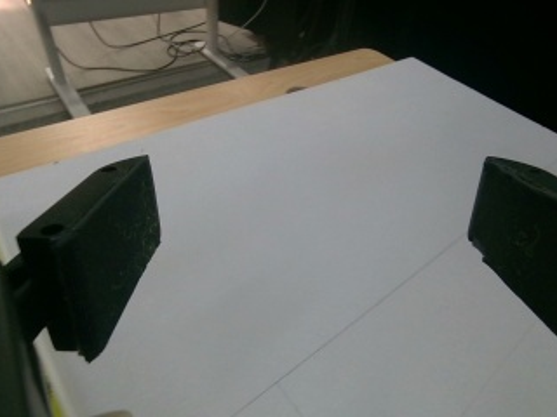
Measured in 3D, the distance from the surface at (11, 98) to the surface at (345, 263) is one hundred eighty-three centimetres.
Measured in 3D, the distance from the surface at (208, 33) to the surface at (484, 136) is one hundred eighty-three centimetres.
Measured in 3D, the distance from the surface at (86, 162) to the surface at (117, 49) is one hundred ninety-nine centimetres.
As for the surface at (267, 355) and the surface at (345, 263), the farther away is the surface at (345, 263).
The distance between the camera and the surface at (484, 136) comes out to fifty-two centimetres.
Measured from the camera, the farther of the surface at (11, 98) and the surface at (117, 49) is the surface at (117, 49).
